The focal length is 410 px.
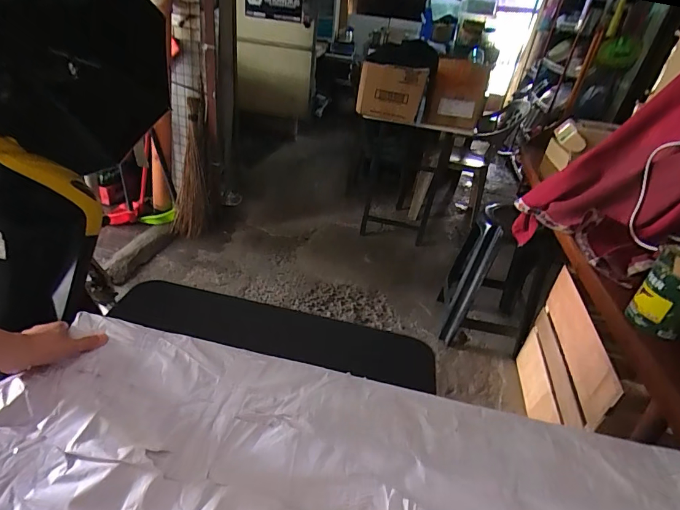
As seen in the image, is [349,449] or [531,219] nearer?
[349,449]

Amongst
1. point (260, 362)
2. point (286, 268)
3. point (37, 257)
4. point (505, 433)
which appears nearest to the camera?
point (505, 433)

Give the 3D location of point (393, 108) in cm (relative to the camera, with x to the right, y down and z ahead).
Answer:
(26.7, -74.6, 213.0)

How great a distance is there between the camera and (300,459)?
51.1 cm

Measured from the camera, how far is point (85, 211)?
118.4 cm

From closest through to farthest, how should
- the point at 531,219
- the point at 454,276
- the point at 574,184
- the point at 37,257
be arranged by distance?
1. the point at 37,257
2. the point at 574,184
3. the point at 531,219
4. the point at 454,276

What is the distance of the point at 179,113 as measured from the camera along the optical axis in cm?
229.7

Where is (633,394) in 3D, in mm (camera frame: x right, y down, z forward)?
(748, 358, 1105)

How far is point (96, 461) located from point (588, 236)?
1.22 meters

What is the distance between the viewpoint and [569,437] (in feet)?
2.02

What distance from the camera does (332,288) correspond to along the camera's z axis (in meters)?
2.15

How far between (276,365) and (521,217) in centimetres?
116.7

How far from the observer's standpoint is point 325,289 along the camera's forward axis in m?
2.13

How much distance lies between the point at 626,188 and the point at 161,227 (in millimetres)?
2166

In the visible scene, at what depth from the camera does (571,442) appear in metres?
0.60

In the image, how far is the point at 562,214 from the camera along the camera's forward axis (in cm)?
135.7

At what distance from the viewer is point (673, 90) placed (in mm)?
1183

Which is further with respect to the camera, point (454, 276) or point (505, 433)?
point (454, 276)

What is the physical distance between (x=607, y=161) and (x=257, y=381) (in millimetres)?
1229

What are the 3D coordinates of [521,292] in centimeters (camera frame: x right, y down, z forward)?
(87.3, 18.3, 205.7)

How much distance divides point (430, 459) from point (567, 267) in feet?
4.21
